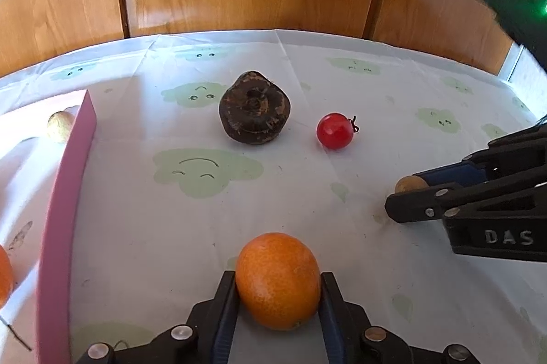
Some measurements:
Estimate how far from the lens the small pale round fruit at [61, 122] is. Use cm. 15.2 cm
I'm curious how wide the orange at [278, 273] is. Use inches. 1.3 in
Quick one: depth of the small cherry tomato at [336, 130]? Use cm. 18.3 cm
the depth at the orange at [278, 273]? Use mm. 99 mm
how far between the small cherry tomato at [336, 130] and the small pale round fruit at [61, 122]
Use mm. 198 mm
